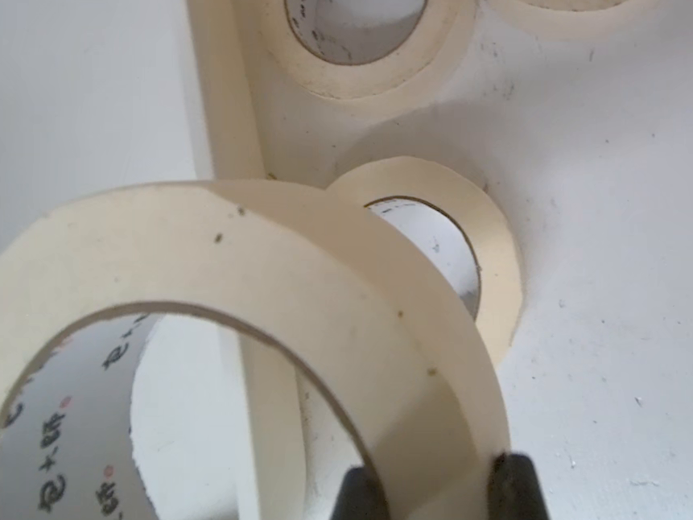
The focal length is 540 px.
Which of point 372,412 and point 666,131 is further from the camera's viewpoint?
point 666,131

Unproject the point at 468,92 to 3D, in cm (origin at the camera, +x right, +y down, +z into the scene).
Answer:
(6.8, -8.6, 28.4)

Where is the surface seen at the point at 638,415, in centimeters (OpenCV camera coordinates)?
(14.5, 7.1, 25.8)

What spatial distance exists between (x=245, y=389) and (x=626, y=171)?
203mm

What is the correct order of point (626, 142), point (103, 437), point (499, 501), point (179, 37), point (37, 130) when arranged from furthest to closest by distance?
point (37, 130), point (626, 142), point (179, 37), point (103, 437), point (499, 501)

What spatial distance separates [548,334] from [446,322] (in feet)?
0.654

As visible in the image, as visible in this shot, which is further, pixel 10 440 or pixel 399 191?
pixel 399 191

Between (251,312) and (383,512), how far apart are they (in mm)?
35

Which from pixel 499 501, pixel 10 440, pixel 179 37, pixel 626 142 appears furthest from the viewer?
pixel 626 142

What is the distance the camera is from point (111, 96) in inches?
14.11

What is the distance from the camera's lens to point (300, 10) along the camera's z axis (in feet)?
0.972

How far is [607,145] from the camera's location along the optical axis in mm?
259

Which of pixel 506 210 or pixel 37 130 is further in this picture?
pixel 37 130

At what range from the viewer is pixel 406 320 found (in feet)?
0.269

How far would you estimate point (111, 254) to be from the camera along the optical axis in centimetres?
9.6

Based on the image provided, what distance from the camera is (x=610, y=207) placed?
260 millimetres

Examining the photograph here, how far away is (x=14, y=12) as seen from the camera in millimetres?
386

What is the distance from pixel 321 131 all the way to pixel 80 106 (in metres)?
0.166

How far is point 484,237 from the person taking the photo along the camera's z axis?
258 millimetres

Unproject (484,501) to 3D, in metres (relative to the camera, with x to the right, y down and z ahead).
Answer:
(0.021, 0.033, 0.083)

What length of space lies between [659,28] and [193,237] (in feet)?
0.877

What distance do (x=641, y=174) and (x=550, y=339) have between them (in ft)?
0.300

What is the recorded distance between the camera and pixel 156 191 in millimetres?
90
